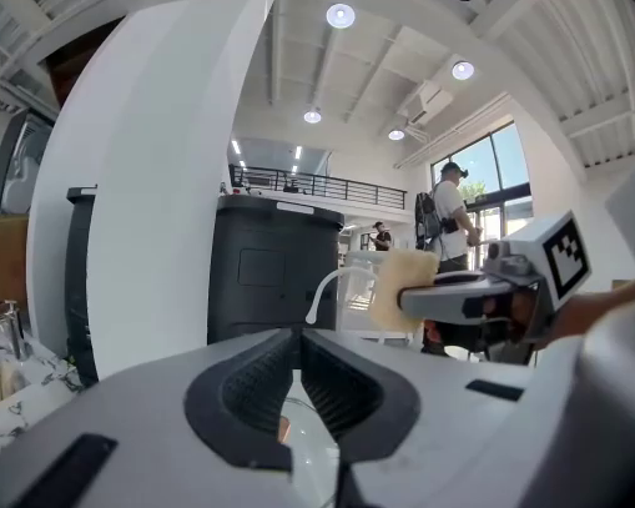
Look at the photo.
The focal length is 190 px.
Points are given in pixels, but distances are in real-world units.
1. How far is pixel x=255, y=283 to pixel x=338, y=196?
19.0ft
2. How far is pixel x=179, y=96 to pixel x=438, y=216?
6.5ft
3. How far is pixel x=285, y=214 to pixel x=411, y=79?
19.4ft
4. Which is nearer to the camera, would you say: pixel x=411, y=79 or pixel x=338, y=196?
Pixel x=411, y=79
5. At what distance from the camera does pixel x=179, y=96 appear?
0.8ft
